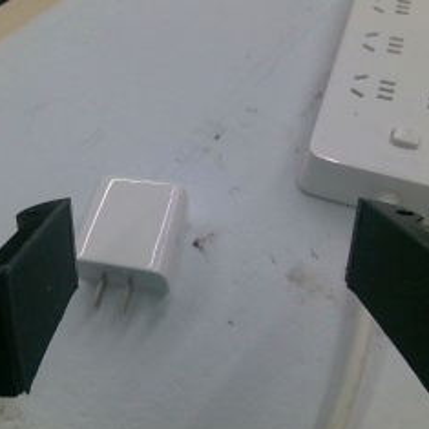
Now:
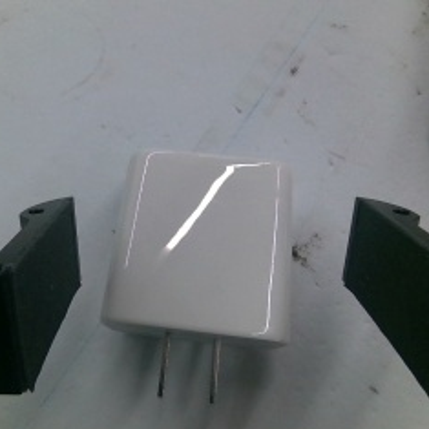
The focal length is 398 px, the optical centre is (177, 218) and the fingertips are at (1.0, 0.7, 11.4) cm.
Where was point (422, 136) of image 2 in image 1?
[293, 177]
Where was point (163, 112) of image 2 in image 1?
[131, 161]
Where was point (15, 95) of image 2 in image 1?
[44, 149]
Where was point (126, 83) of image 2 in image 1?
[111, 143]
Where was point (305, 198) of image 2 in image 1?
[210, 212]
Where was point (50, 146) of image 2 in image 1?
[60, 179]
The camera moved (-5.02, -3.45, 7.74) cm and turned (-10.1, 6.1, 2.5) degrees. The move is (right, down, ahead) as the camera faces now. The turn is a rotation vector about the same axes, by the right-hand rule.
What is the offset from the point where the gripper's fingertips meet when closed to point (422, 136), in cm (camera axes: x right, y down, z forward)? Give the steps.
In image 1: (293, 177)
Lens distortion: small
With the camera's turn undone = (293, 177) rotated by (10.1, -6.1, -2.5) degrees = (248, 102)
Shift in x = 248 - 422 = -174 px
Pixels from centre = 248 - 177 = 71 px
Depth = (focal length × move right - pixels from centre × move ahead) / shift = (398 × (-5.02) - 71 × 7.74) / (-174) = (-1997.96 - 549.54) / (-174) = -2547.5 / (-174) = 14.6 cm
Right of the camera ≈ 9.1 cm
Down from the camera ≈ -3.1 cm
Offset = (right, down, depth) - fingertips = (9.1, -3.1, 14.6) - (1.0, 0.7, 11.4) = (8.1, -3.8, 3.2) cm
If I closed now, would that point be between the fingertips? no
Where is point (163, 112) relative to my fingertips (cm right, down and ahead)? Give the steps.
In image 1: (131, 161)
Lens distortion: small
With the camera's turn undone = (131, 161) rotated by (10.1, -6.1, -2.5) degrees = (80, 88)
Shift in x = 80 - 163 = -83 px
Pixels from centre = 80 - 177 = -97 px
Depth = (focal length × move right - pixels from centre × move ahead) / shift = (398 × (-5.02) - (-97) × 7.74) / (-83) = (-1997.96 - (-750.78)) / (-83) = -1247.18 / (-83) = 15.0 cm
Right of the camera = (x - centre x) × depth / focal length = (163 - 177) × 15.0 / 398 = -0.5 cm
Down from the camera = (y - centre y) × depth / focal length = (112 - 218) × 15.0 / 398 = -4.0 cm
Offset = (right, down, depth) - fingertips = (-0.5, -4.0, 15.0) - (1.0, 0.7, 11.4) = (-1.5, -4.7, 3.6) cm
If I closed now, would that point be between the fingertips? no
